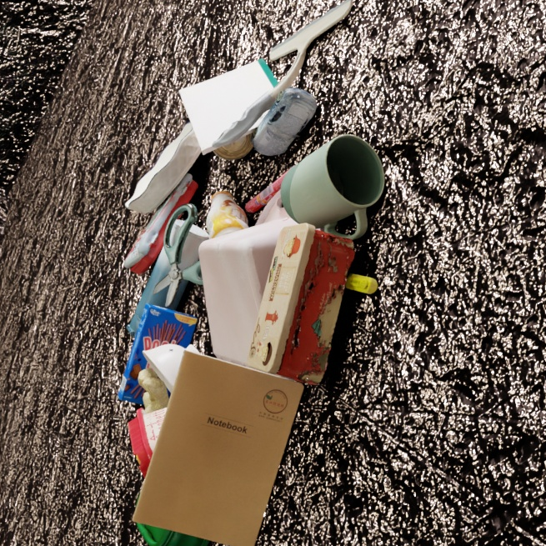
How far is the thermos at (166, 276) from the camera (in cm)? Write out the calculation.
Opposite edges: (183, 213), (133, 333)
Real size across the line of sight ≈ 22.0 cm
Size in pixels = √((183 − 133)² + (333 − 213)²) = 130 px
Focal length ≈ 760 px
Distance from the camera = focal length × real size ÷ size in pixels = 760 × 22.0 ÷ 130 = 128.6 cm
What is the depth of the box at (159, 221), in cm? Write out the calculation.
Opposite edges: (190, 174), (133, 272)
Real size across the line of sight ≈ 19.9 cm
Size in pixels = √((190 − 133)² + (272 − 174)²) = 113 px
Distance from the camera = focal length × real size ÷ size in pixels = 760 × 19.9 ÷ 113 = 133.8 cm
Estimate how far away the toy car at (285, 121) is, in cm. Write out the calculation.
Opposite edges: (307, 91), (259, 152)
Real size across the line of sight ≈ 10.9 cm
Size in pixels = √((307 − 259)² + (152 − 91)²) = 78 px
Distance from the camera = focal length × real size ÷ size in pixels = 760 × 10.9 ÷ 78 = 106.2 cm
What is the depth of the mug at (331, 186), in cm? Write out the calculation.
Opposite edges: (355, 135), (315, 226)
Real size across the line of sight ≈ 11.5 cm
Size in pixels = √((355 − 315)² + (226 − 135)²) = 99 px
Distance from the camera = focal length × real size ÷ size in pixels = 760 × 11.5 ÷ 99 = 88.3 cm
